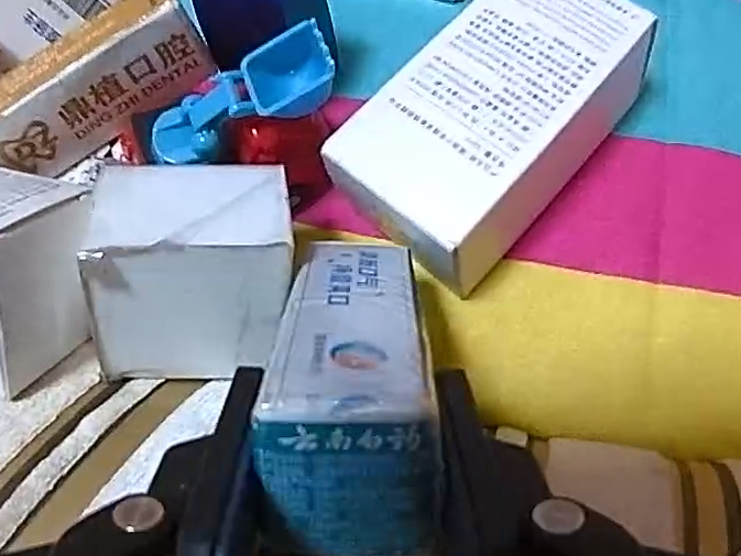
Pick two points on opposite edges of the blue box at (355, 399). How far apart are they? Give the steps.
Physical size ≈ 2.4 cm
Endpoints: (257, 401), (433, 398)
Apparent size = √((433 − 257)² + (401 − 398)²) = 176 px
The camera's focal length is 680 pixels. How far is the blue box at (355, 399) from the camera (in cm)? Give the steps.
Distance = focal length × physical size / apparent size = 680 × 2.4 / 176 = 9.3 cm
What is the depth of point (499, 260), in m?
0.17
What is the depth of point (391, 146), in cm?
14.9
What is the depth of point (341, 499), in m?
0.09
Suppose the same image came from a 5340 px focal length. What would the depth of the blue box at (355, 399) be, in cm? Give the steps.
Distance = focal length × physical size / apparent size = 5340 × 2.4 / 176 = 72.8 cm
